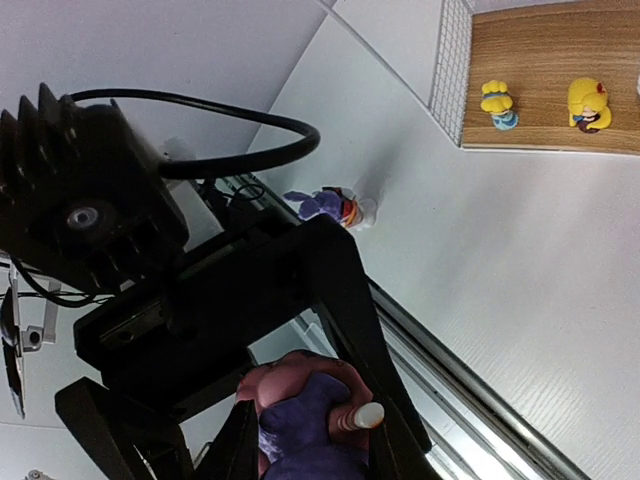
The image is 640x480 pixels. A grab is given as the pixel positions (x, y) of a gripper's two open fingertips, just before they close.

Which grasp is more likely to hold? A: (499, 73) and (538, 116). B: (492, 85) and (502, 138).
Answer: B

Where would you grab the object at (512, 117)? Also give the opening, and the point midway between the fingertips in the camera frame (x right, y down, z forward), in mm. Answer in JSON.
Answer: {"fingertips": [[499, 79], [503, 142]], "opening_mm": 71, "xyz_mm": [175, -122, 272]}

